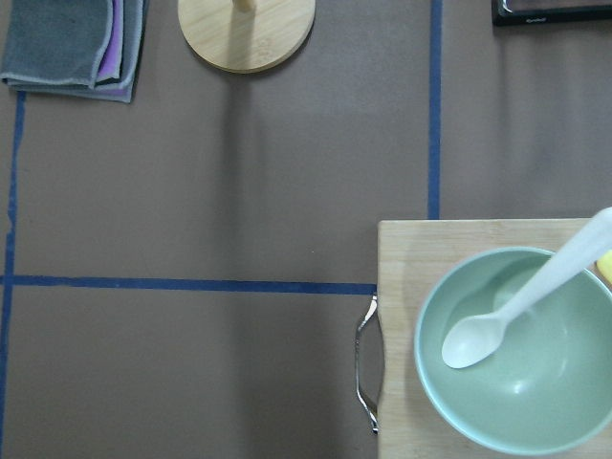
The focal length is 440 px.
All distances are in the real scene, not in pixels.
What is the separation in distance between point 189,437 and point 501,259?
308 mm

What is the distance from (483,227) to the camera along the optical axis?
36.8 cm

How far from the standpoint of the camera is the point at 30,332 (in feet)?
1.389

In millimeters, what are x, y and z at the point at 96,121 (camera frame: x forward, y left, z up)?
(429, 205, 103)

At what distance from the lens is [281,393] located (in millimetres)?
393

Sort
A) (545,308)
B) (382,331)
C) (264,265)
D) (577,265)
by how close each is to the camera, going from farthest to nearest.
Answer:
(264,265) > (382,331) > (545,308) > (577,265)

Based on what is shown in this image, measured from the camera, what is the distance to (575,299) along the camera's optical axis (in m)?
0.311

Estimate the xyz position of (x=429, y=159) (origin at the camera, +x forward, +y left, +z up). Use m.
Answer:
(0.390, -0.108, 0.061)

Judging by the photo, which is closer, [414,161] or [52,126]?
[414,161]

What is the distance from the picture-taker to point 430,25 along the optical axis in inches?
15.64

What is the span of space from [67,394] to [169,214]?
19.5 cm

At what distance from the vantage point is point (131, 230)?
0.418 m

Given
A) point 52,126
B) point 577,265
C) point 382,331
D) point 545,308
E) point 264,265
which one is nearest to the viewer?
point 577,265

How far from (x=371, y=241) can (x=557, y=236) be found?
0.494ft

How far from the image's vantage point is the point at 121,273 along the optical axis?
416 mm

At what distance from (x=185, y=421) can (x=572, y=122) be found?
430 mm

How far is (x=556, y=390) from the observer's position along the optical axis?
0.316 m

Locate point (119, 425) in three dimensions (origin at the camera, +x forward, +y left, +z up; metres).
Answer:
(0.408, 0.174, -0.182)

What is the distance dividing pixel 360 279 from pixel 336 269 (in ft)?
0.075

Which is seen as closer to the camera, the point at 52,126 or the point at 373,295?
the point at 373,295

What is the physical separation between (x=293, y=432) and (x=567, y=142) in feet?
1.136

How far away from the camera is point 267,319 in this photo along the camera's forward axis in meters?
0.398

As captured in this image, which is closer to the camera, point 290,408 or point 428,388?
point 428,388
